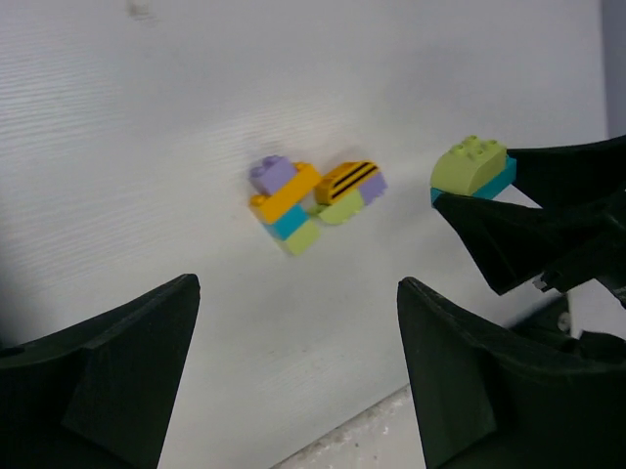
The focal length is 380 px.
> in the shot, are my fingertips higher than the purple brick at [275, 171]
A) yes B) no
B)
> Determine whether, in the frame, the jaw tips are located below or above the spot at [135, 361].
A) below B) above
B)
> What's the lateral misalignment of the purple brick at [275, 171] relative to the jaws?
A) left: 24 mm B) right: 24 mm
A)
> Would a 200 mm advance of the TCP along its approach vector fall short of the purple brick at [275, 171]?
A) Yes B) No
B)
